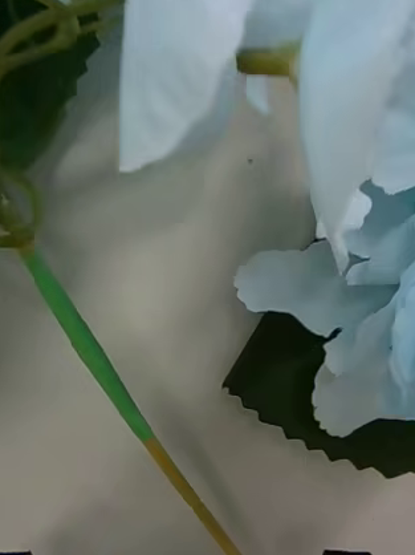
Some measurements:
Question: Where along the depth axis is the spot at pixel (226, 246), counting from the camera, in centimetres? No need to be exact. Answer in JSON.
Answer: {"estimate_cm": 15}

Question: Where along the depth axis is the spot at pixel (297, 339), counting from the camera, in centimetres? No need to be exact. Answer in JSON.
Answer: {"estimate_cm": 14}

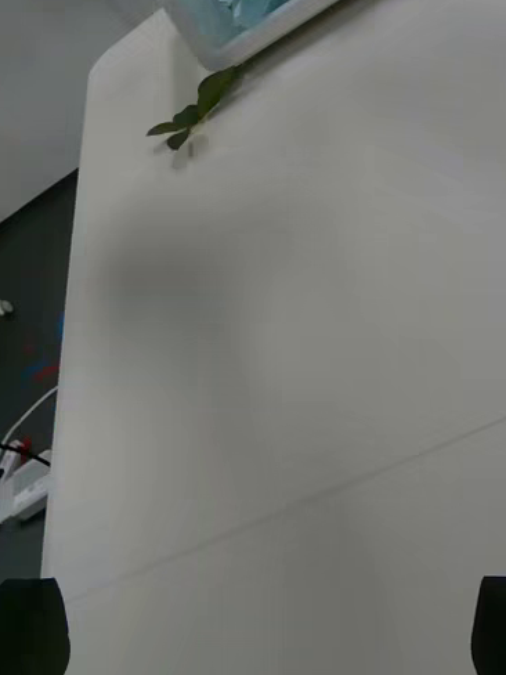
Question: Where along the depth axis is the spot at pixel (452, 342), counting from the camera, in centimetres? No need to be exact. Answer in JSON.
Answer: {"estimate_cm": 30}

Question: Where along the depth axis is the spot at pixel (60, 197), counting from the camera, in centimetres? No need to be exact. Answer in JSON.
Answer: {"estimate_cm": 257}

